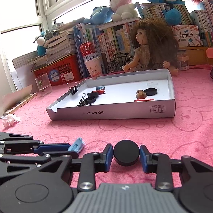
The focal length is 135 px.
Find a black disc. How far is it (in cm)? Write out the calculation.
Location: (126, 154)
Edge pixels: (126, 139), (126, 166)
Size in the image = 166 - 139 = 27 px
Actual size ≈ 3.0 cm
Distance = focal length * actual size / size in the image = 135 * 3.0 / 27 = 15.0 cm
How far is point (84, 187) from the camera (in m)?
0.056
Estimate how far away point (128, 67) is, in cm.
48.5
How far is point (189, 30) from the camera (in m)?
0.426
